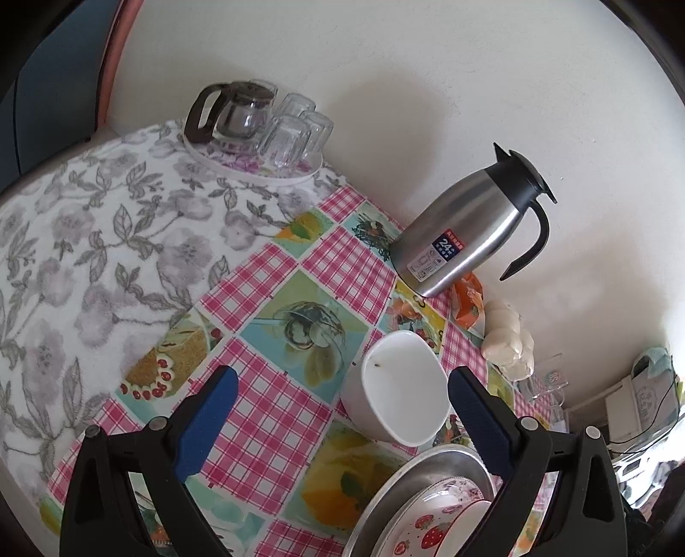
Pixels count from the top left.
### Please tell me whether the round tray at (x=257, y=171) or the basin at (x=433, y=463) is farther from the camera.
The round tray is further away.

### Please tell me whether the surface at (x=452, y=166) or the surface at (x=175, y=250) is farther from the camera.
The surface at (x=452, y=166) is further away.

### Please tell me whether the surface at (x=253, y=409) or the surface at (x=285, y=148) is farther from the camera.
The surface at (x=285, y=148) is further away.

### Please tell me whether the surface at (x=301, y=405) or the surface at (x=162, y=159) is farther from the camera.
The surface at (x=162, y=159) is further away.

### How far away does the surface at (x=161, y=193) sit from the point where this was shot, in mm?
I'd say 261mm.

